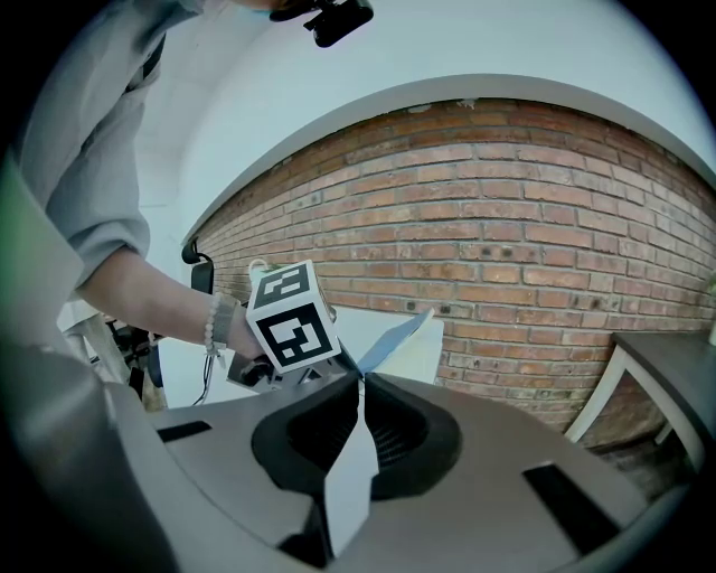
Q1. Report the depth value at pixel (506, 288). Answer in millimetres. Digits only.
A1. 403

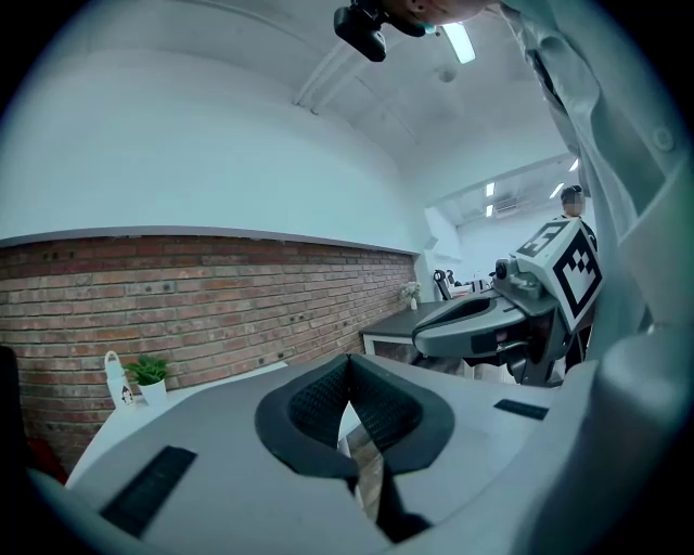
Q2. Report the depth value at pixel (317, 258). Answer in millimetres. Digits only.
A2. 1163

